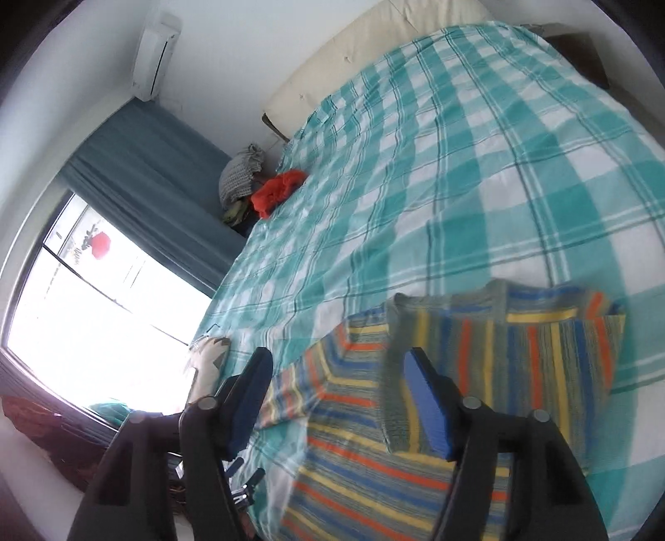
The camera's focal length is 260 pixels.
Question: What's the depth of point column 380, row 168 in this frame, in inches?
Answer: The camera is 27.3 in from point column 380, row 168.

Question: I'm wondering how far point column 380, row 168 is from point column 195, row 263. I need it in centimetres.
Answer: approx 181.2 cm

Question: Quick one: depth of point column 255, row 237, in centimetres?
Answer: Roughly 136.4 cm from the viewpoint.

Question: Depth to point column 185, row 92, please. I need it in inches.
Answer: Approximately 60.9 in.

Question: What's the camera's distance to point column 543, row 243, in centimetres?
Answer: 23.2 cm, roughly.

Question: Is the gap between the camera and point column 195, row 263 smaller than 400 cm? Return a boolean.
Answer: true

